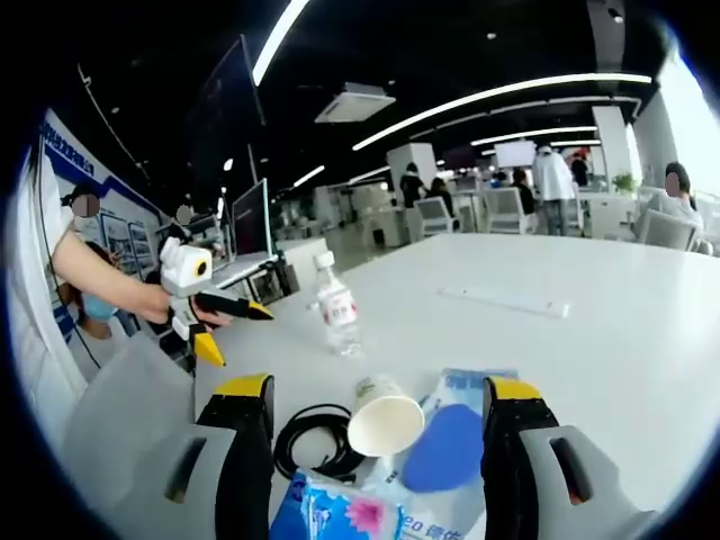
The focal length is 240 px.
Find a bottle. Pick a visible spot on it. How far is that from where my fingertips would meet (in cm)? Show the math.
Where the fingertips would meet: at (394, 371), depth ≈ 12.8 cm
Bottle: at (335, 303), depth ≈ 36.2 cm
Forward = object depth − fingertip depth = 36.2 − 12.8 = 23.4 cm
Right of the fingertips ≈ -7.1 cm
Down from the fingertips ≈ -1.1 cm
Total distance = √(forward² + right² + down²) = √(23.4² + (-7.1)² + (-1.1)²) = 24.5 cm
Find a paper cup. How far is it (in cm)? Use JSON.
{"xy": [386, 424], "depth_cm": 18.6}
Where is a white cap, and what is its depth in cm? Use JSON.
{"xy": [326, 259], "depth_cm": 35.8}
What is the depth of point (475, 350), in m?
0.33
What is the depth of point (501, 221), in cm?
243.8
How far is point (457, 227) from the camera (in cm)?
324.0
